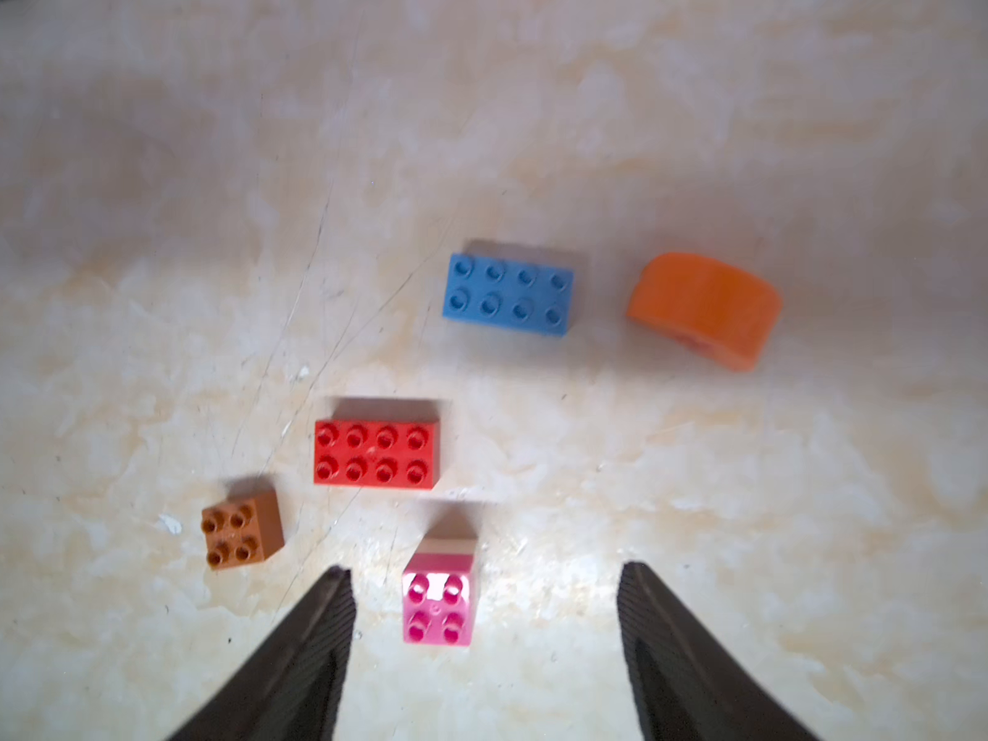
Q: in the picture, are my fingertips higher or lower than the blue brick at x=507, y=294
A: lower
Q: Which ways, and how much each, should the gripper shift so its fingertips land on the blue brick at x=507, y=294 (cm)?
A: right: 1.2 centimeters, then up: 2.3 centimeters, then forward: 14.2 centimeters
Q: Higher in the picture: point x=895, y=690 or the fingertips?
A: the fingertips
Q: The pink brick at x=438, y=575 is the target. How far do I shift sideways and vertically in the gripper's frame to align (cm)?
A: left: 2.1 centimeters, then down: 7.9 centimeters
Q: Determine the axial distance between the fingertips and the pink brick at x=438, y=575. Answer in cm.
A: 6.8 centimeters
